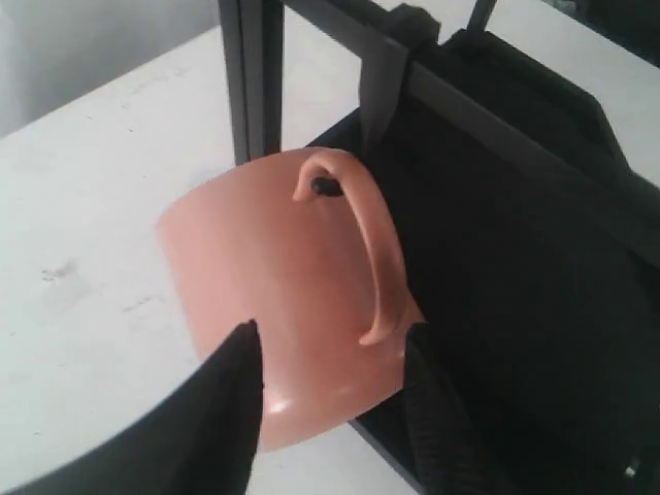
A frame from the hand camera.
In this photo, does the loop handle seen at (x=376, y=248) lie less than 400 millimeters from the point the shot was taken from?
Yes.
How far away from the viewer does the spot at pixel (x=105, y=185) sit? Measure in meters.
I'd say 0.489 meters.
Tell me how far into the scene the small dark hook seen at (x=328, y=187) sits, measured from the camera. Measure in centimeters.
I'd estimate 16.2 centimeters.
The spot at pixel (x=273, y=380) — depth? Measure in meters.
About 0.163 meters.
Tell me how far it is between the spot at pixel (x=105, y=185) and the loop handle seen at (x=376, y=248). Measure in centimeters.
Roughly 41.5 centimeters.
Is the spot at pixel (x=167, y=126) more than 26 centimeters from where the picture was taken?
Yes.
